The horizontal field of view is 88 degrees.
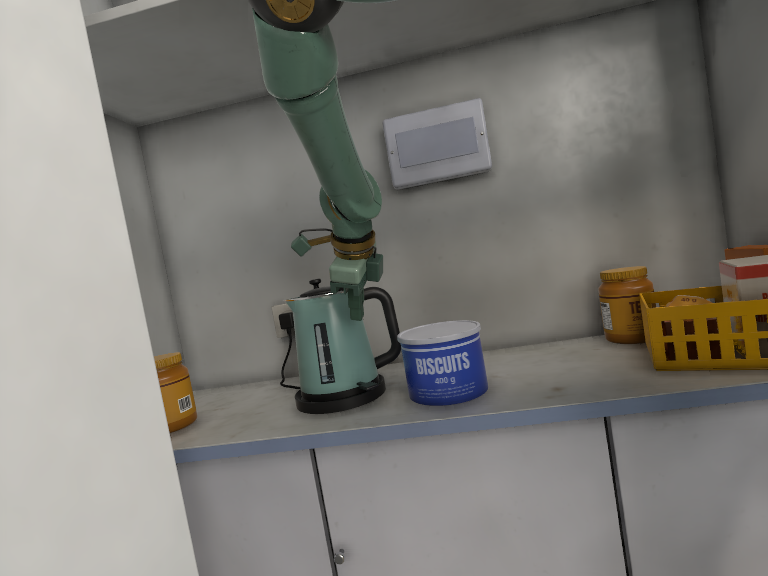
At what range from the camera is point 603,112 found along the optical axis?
0.89m

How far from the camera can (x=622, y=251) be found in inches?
35.82

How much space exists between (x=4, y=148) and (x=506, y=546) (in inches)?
29.39

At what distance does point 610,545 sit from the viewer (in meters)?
0.60

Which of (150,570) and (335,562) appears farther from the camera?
(335,562)

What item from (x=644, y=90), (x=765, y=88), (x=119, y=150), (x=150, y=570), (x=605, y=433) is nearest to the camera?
(x=150, y=570)

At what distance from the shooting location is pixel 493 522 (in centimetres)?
62.5

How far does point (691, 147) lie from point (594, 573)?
86.7 centimetres

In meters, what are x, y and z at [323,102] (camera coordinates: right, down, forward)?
(-0.063, -0.192, 0.413)

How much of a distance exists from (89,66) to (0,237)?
0.498 ft

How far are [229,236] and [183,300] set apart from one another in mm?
216

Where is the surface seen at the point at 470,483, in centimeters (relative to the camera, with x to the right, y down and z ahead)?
(13.6, 30.7, 62.5)

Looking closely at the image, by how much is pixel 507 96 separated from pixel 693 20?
408 millimetres

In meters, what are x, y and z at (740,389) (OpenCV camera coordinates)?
(0.492, 0.140, 0.550)

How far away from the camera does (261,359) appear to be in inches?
41.14

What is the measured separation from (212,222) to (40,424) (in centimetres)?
89.8

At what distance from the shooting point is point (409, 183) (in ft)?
3.03

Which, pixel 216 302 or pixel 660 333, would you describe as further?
pixel 216 302

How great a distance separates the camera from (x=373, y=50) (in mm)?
867

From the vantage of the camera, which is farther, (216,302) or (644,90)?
(216,302)

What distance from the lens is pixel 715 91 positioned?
84.4 centimetres

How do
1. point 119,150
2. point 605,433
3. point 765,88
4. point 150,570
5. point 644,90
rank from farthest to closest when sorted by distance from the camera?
point 119,150 > point 644,90 > point 765,88 > point 605,433 > point 150,570

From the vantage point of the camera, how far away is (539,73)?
2.964 feet
